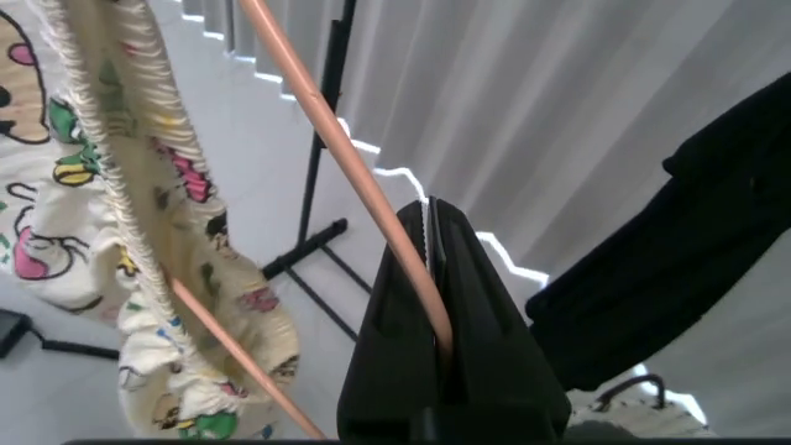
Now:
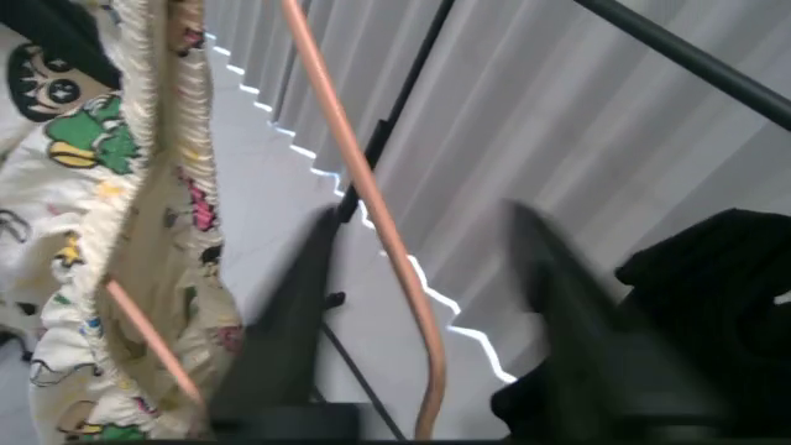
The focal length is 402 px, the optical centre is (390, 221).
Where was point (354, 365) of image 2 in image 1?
[367, 288]
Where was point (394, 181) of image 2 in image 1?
[369, 95]
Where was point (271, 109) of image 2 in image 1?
[223, 37]
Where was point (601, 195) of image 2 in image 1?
[598, 62]
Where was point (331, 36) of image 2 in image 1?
out of view
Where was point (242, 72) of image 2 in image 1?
[180, 1]
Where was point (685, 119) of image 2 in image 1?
out of view
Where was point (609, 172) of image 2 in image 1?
[606, 32]
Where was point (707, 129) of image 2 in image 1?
out of view
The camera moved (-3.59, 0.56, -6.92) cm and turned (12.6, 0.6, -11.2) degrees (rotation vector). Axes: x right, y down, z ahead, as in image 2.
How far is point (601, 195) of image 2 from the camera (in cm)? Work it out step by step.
In image 1: (598, 62)
Lens distortion: small
Corrected for the turn = (598, 62) rotated by (-12.6, -0.6, 11.2) degrees = (600, 197)
Parallax in y = 197 - 195 = 2 px, too small to triangulate
Estimated depth ~ 115.9 cm
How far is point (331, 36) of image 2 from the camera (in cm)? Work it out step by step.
In image 1: out of view, so can't triangulate
Estimated depth ~ 172.1 cm
